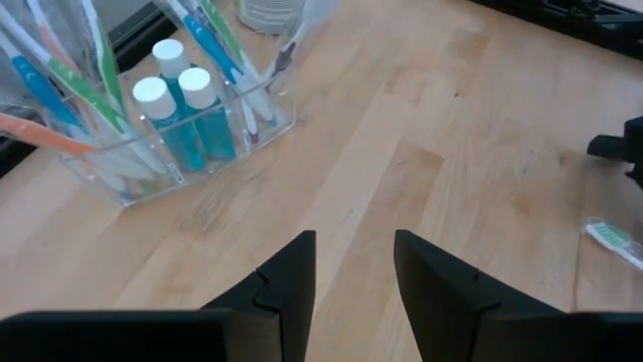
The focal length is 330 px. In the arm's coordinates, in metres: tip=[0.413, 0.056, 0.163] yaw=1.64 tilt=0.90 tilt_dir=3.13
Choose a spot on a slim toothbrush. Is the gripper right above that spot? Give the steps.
Slim toothbrush: pixel (67, 76)
Going straight down, the gripper lands at: (316, 320)
Error right in the image ≈ -0.169 m
Error up in the image ≈ 0.124 m
Image right, in the arm's axes = (cos(yaw), sin(yaw)) = (cos(1.64), sin(1.64)) = (-0.069, 0.998)
Image up, in the arm's axes = (-sin(yaw), cos(yaw)) = (-0.998, -0.069)
Move = error right * image right + error up * image up = -0.169 * (-0.069, 0.998) + 0.124 * (-0.998, -0.069) = (-0.112, -0.177) m
Goal = tip + move = (0.413, 0.056) + (-0.112, -0.177) = (0.301, -0.121) m
Distance to move = sqrt((-0.112)^2 + (-0.177)^2) = 0.209 m
Lined up (within 0.02 m)? 0.209 >= 0.02, so no
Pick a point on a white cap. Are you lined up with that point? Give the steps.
White cap: pixel (153, 96)
Going straight down, the gripper lands at: (316, 320)
Error right in the image ≈ -0.122 m
Error up in the image ≈ 0.125 m
Image right, in the arm's axes = (cos(yaw), sin(yaw)) = (cos(1.64), sin(1.64)) = (-0.069, 0.998)
Image up, in the arm's axes = (-sin(yaw), cos(yaw)) = (-0.998, -0.069)
Move = error right * image right + error up * image up = -0.122 * (-0.069, 0.998) + 0.125 * (-0.998, -0.069) = (-0.116, -0.130) m
Goal = tip + move = (0.413, 0.056) + (-0.116, -0.130) = (0.297, -0.074) m
Distance to move = sqrt((-0.116)^2 + (-0.130)^2) = 0.174 m
Lined up (within 0.02 m)? 0.174 >= 0.02, so no
